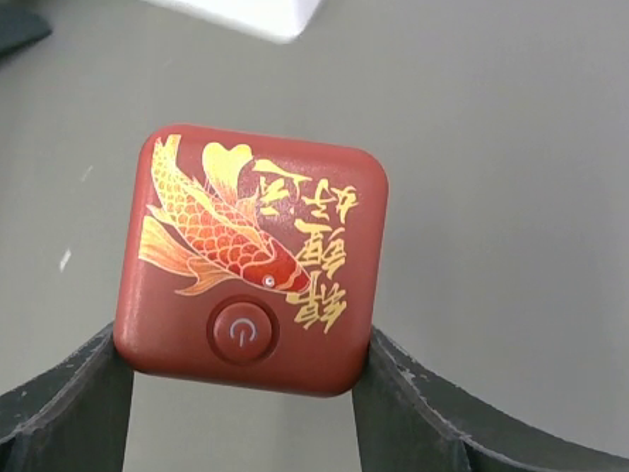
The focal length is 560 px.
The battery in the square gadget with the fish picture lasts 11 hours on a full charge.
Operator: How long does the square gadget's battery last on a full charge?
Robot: 11 hours
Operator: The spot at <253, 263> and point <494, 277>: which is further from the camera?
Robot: point <494, 277>
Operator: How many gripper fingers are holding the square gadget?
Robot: Two gripper fingers are holding it.
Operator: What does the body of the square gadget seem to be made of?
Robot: It seems to be made of smooth plastic.
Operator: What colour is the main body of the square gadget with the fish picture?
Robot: Dark red
